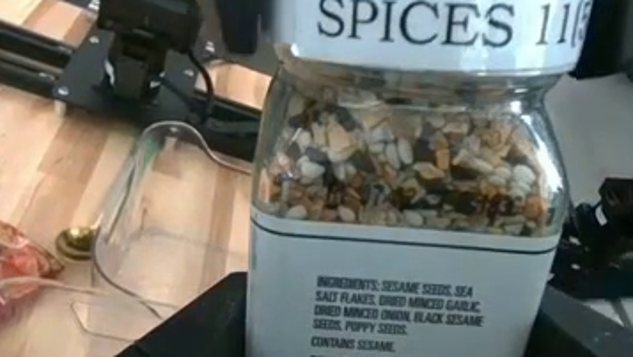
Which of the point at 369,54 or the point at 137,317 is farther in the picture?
the point at 137,317

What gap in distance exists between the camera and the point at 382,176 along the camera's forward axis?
7.3 cm

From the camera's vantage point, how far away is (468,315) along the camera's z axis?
0.080 m

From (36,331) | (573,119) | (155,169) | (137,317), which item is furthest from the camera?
(573,119)

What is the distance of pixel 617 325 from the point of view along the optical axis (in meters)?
0.079

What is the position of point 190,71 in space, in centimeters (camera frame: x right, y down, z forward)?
(-13.9, -11.7, 64.1)

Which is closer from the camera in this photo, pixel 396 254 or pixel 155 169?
pixel 396 254

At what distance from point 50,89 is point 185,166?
149mm

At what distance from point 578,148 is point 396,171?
3.489 m

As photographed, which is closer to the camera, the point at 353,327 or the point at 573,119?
the point at 353,327

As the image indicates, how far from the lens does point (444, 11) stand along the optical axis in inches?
2.54

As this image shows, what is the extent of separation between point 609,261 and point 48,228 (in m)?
0.646

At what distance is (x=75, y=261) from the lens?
1.445 ft

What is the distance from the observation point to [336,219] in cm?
7.5

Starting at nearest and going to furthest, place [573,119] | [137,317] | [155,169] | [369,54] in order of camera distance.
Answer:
[369,54]
[137,317]
[155,169]
[573,119]

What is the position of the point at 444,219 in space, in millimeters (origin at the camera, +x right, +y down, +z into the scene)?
(17, 5, 75)

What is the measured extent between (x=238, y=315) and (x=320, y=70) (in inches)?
1.61

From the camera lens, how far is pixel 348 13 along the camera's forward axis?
0.066 meters

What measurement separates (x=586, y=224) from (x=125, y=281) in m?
0.581

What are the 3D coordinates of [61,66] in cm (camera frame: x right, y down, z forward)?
(-26.2, -11.4, 59.4)

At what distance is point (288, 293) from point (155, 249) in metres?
0.426

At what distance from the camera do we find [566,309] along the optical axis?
0.280ft

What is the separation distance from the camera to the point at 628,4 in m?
0.083
